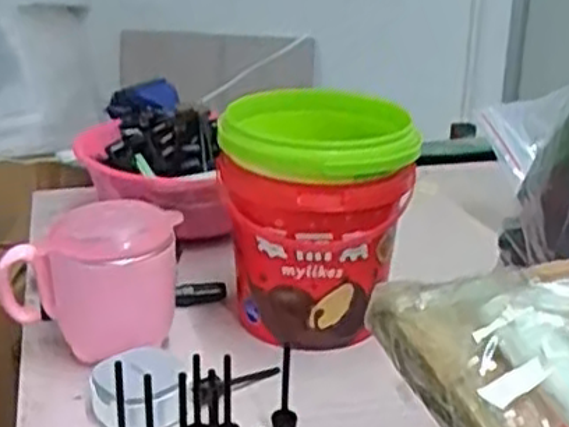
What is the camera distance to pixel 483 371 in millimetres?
306

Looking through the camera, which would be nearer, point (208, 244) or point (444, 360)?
point (444, 360)

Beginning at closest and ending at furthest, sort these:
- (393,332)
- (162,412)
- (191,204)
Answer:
1. (393,332)
2. (162,412)
3. (191,204)

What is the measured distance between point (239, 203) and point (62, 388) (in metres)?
0.16

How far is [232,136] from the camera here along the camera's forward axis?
541 millimetres

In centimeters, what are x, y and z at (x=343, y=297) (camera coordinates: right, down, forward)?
(4.0, 5.6, 55.9)

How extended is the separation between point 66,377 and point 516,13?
4.715 feet

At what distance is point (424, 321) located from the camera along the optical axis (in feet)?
1.13

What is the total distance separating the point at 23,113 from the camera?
1.51 metres

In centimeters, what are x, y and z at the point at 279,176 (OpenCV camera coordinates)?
(-0.3, -2.3, 52.0)

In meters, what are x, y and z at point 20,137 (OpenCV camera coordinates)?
(-0.492, -0.142, 1.580)

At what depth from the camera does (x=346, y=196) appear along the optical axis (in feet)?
1.71

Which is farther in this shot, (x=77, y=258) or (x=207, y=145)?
(x=207, y=145)

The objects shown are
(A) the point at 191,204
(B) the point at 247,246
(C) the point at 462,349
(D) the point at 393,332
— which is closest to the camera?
(C) the point at 462,349

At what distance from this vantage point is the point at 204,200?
2.224 feet

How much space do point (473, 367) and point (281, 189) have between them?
0.23m

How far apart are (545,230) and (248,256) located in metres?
0.19

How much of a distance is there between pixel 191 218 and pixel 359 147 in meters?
0.22

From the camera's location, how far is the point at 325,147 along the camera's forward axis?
20.00 inches

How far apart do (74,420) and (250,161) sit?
190 millimetres

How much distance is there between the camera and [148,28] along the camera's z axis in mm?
1769

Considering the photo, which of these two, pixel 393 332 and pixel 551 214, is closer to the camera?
pixel 393 332

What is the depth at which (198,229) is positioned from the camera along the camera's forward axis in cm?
70.2
